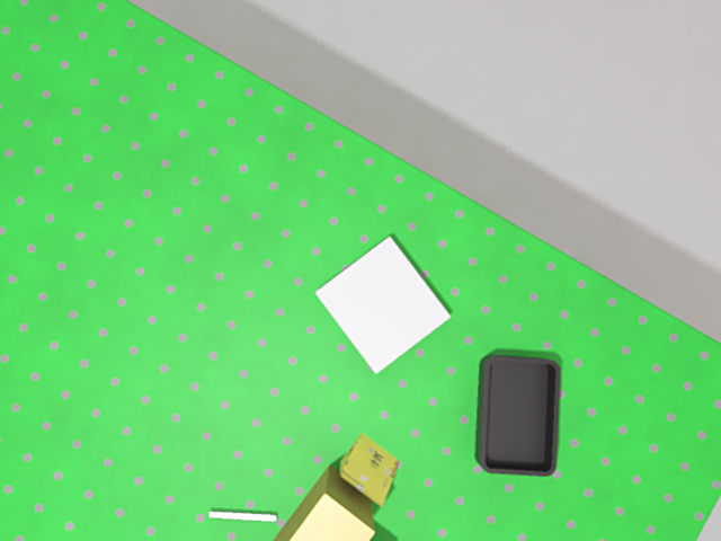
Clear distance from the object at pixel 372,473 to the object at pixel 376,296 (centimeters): 6
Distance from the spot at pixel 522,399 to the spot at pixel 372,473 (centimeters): 17
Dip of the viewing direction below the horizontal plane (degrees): 86
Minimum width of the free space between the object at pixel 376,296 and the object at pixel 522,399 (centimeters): 5
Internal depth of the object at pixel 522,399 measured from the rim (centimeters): 3
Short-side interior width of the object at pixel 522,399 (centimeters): 6
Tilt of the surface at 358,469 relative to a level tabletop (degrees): 63
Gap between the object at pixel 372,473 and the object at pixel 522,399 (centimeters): 7
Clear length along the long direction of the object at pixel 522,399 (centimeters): 10
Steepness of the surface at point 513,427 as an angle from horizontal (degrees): 0
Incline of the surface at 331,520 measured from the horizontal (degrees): 0
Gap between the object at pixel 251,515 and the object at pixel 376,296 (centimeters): 17
